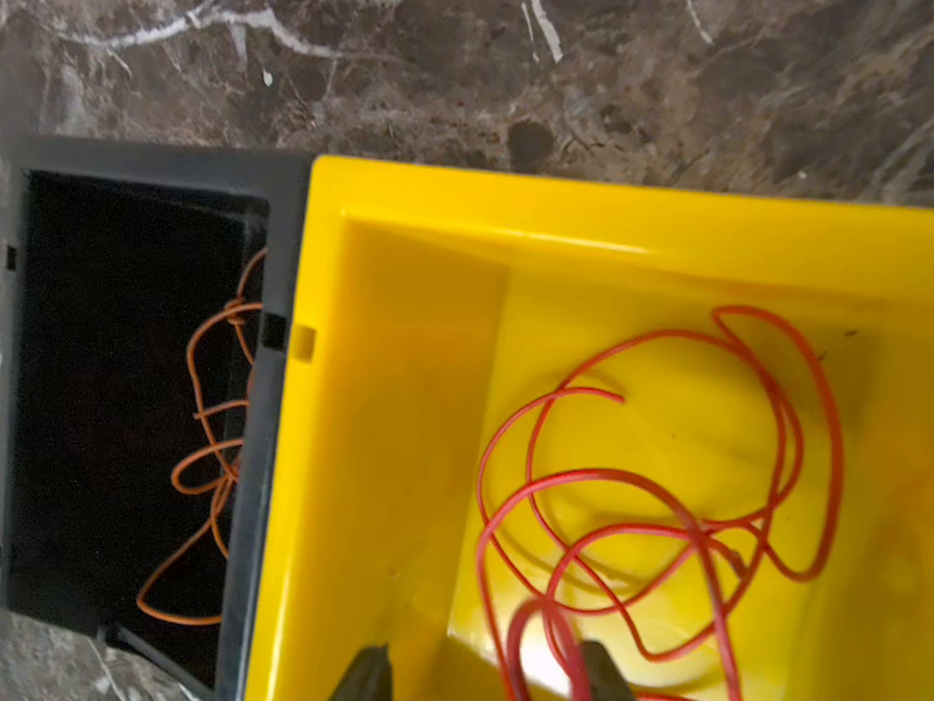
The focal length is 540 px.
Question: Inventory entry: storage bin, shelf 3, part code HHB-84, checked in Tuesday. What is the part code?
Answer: HHB-84

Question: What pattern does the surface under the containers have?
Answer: marbled, with white veins

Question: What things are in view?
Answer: yellow bin, black bin, red and orange wires, gripper tips, marbled surface

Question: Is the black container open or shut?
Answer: open

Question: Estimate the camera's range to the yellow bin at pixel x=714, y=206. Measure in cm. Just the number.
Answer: 7.5

